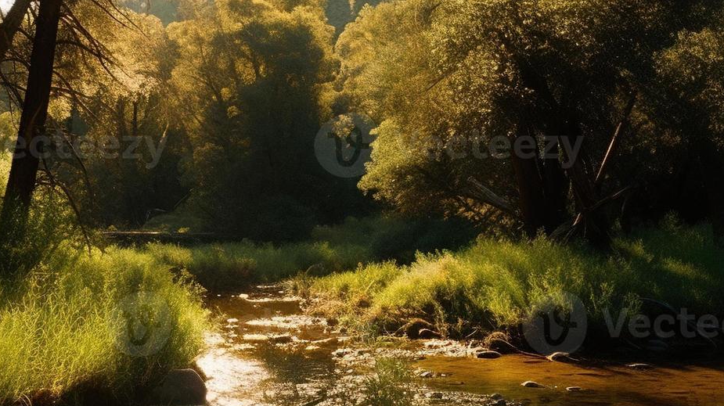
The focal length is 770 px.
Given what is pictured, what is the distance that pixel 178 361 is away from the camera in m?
10.5

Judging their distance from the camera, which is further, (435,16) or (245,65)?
(245,65)

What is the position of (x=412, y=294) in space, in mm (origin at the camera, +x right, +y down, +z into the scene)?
(1087, 1998, 17058)

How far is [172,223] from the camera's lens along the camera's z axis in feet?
141

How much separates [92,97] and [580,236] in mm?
11416

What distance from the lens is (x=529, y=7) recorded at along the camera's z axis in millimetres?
16212

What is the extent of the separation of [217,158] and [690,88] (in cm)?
2538

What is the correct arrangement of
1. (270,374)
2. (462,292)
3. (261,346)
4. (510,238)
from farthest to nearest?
(510,238) > (462,292) > (261,346) > (270,374)

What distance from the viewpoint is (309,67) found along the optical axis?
4047cm

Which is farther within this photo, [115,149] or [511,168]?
[511,168]

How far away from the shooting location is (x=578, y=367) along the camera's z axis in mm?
12270

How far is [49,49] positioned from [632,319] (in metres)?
11.1

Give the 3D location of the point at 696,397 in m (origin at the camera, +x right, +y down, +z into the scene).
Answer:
(4.15, 2.42, 10.03)

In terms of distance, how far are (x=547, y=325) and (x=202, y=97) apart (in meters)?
29.6

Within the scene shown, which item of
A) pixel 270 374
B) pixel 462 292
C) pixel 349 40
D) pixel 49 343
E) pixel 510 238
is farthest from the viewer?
pixel 349 40

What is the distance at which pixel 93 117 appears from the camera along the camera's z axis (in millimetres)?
13627

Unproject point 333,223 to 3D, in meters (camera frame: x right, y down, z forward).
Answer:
(-1.53, 1.02, 39.05)

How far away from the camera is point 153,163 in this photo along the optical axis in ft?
138

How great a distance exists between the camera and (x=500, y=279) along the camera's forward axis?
15687 mm

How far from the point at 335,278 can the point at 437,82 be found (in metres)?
6.74

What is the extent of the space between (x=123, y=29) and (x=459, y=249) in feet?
42.8

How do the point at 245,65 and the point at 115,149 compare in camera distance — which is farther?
the point at 245,65

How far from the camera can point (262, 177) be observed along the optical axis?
120 feet
